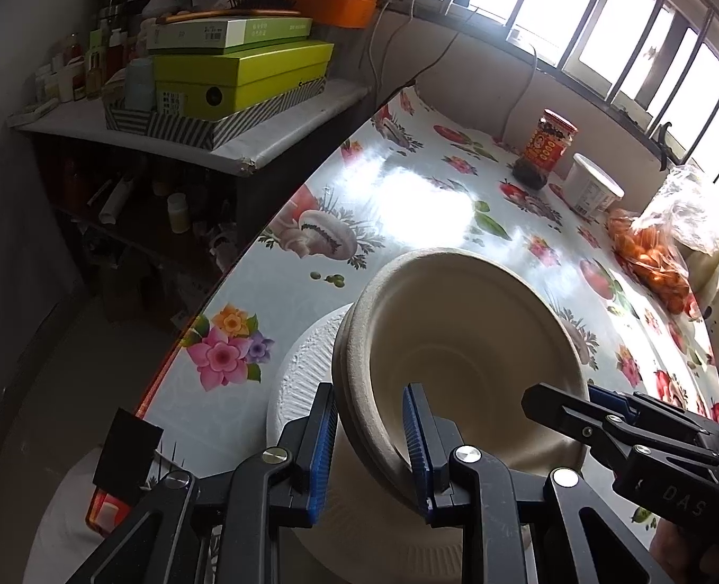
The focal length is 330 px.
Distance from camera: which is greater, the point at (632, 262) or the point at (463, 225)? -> point at (632, 262)
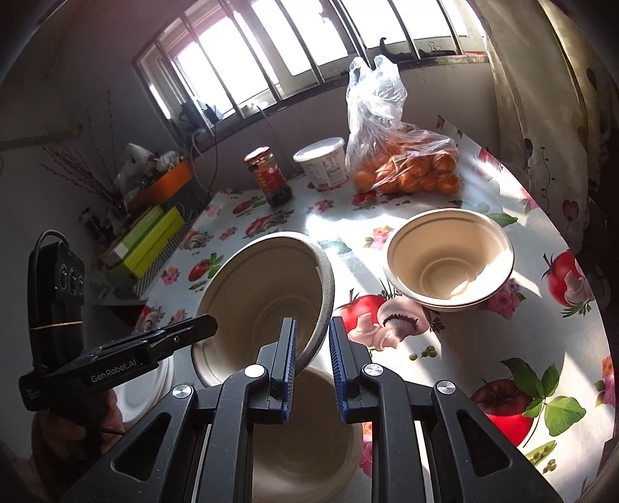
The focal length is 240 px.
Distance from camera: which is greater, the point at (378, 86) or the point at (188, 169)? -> point at (188, 169)
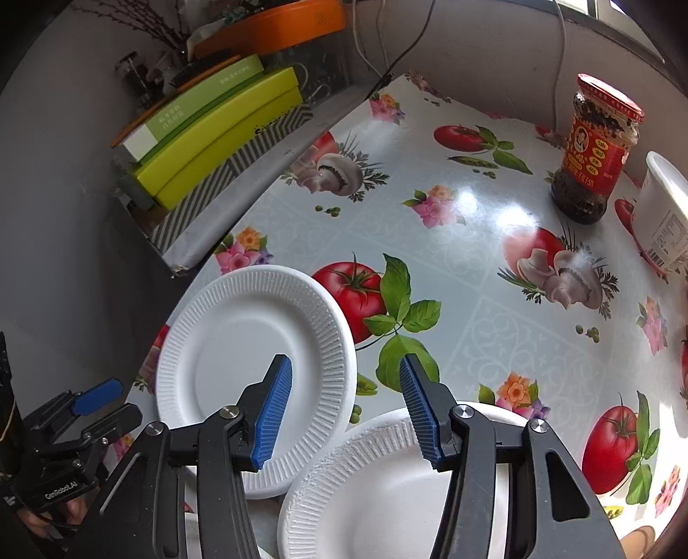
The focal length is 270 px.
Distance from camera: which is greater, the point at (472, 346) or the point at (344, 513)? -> point at (472, 346)
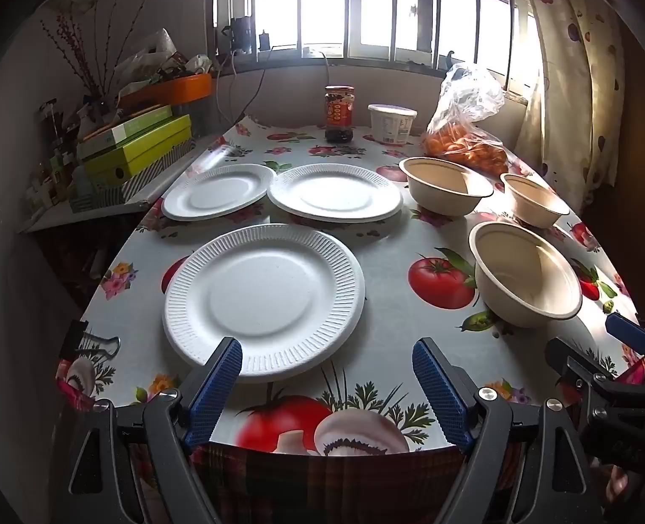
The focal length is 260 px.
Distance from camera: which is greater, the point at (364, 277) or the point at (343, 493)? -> point at (364, 277)
